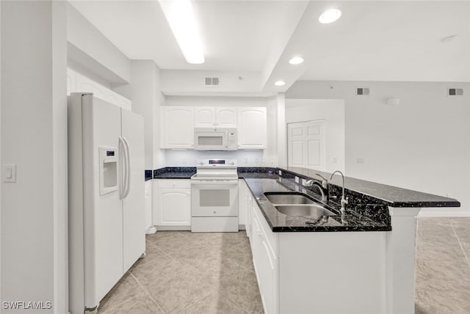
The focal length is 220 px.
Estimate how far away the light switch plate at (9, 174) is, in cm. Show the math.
Edges: (9, 164), (9, 182)
Physical span: about 12.5 cm
Span in pixels = 182 - 164 = 18 px
Depth = focal length * physical span / span in pixels = 220 * 12.5 / 18 = 152.8 cm
